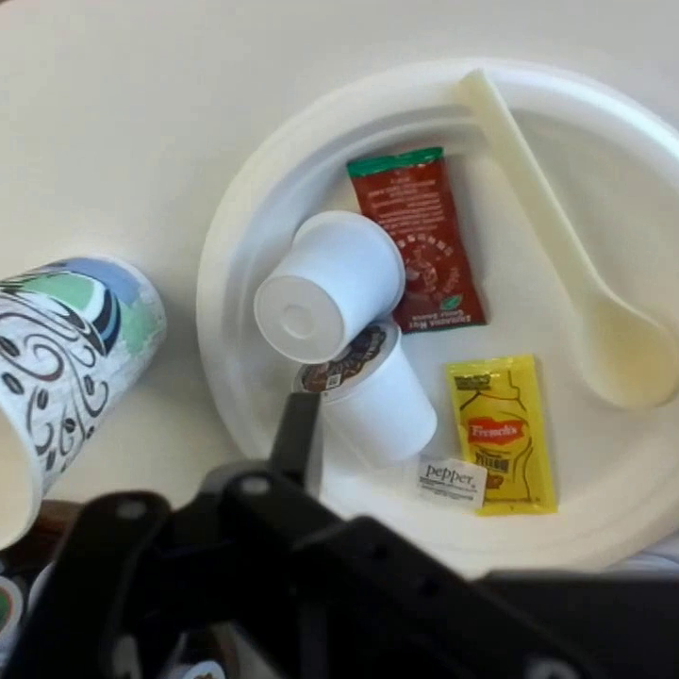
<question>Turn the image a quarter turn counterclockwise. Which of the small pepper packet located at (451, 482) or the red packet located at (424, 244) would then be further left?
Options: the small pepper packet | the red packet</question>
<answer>the red packet</answer>
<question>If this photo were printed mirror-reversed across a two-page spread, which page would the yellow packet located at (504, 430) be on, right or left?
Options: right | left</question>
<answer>left</answer>
